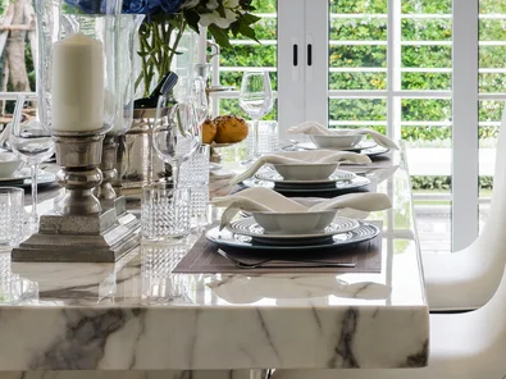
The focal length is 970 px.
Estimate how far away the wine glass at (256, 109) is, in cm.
262.1
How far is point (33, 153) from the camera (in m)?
1.751
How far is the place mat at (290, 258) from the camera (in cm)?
136.9
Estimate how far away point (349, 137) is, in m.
2.869
